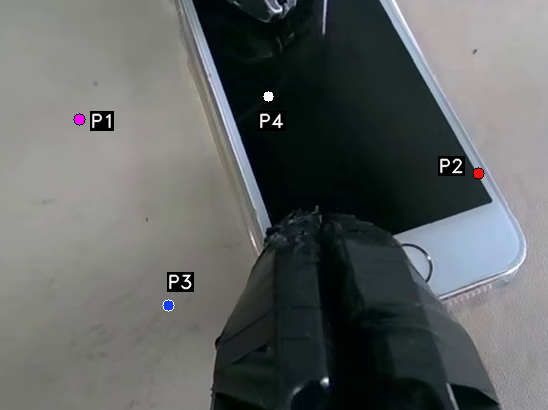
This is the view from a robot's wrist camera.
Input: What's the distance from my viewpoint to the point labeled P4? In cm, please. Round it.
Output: ~12 centimetres
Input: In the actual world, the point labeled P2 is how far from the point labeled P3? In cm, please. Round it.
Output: ~8 centimetres
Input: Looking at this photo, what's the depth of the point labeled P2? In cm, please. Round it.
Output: ~12 centimetres
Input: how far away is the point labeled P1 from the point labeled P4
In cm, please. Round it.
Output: ~5 centimetres
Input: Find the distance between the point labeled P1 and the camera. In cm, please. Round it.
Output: ~12 centimetres
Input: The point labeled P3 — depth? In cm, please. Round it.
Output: ~11 centimetres
